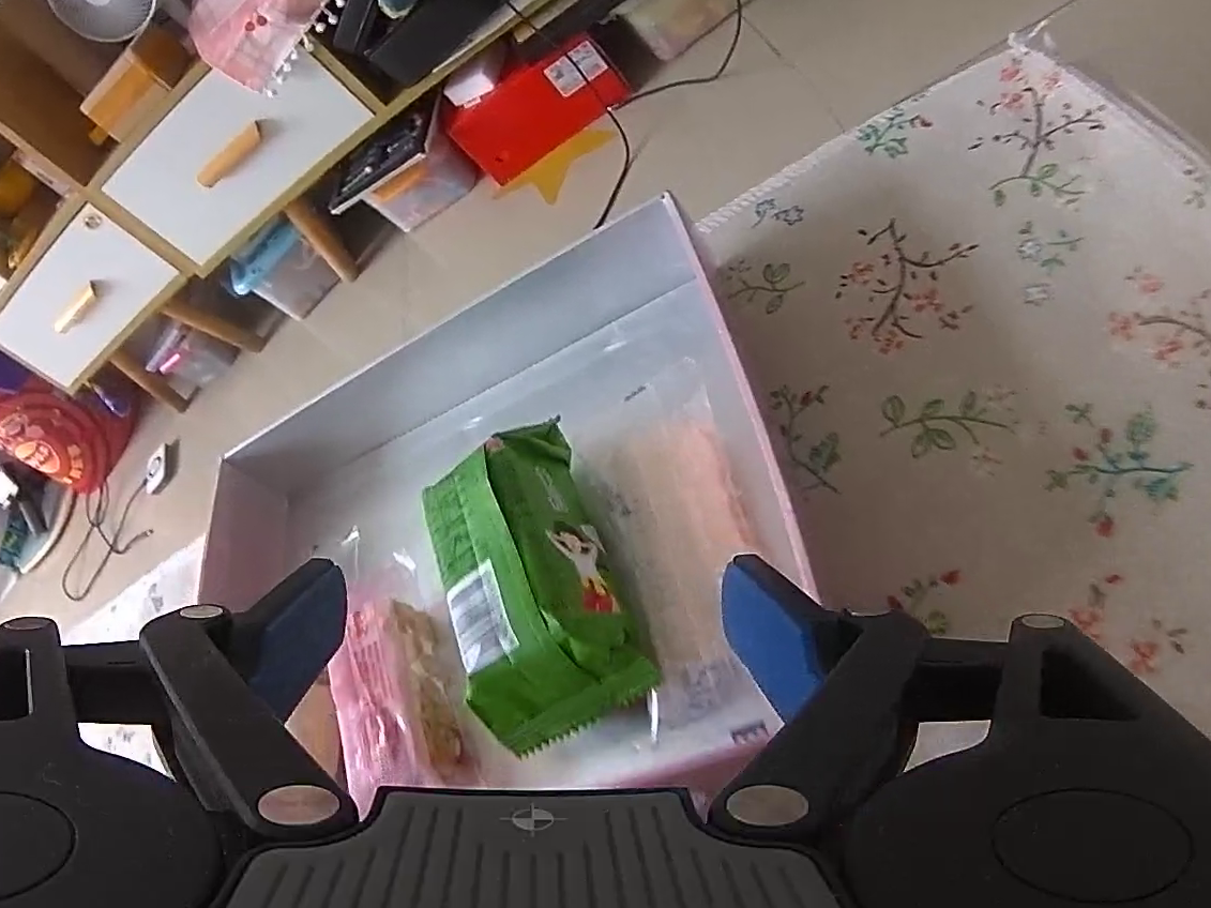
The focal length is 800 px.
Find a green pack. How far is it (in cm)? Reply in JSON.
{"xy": [543, 629], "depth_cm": 21.3}
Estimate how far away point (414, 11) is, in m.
0.85
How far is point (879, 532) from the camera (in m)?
0.22
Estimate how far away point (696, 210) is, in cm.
82.3
